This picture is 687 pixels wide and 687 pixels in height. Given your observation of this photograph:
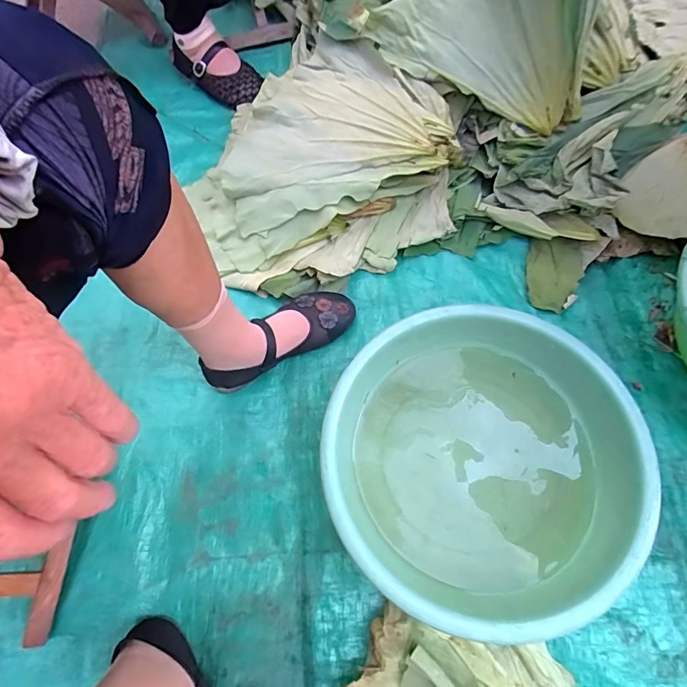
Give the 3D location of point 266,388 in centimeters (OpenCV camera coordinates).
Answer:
(-11.1, 6.5, 61.0)

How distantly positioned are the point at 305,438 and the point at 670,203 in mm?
635

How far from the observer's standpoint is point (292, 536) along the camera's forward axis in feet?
1.738

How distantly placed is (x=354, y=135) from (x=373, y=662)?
0.705 metres

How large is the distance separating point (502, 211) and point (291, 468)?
49.4cm

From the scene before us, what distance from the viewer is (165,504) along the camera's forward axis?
557mm

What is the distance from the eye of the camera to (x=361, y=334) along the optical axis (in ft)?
2.055

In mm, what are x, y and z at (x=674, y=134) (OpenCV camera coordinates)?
(533, -337, 680)

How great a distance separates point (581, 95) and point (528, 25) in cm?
13.2

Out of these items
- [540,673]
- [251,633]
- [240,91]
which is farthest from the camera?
[240,91]

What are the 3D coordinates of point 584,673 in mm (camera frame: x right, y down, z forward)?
(258, 353, 451)

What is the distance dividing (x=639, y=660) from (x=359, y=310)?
0.520m

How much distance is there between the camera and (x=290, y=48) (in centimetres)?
89.5

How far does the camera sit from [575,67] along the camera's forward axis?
0.657 m

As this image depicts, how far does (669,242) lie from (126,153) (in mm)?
726

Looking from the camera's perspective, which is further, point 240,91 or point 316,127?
point 240,91

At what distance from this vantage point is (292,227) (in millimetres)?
653

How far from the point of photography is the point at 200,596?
51.5 cm

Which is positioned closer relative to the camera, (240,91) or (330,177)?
(330,177)

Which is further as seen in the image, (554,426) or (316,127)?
(316,127)

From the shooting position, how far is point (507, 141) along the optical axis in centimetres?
67.5

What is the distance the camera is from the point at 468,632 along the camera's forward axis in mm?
391

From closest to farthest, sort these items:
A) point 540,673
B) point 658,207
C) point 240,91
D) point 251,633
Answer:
point 540,673 → point 251,633 → point 658,207 → point 240,91
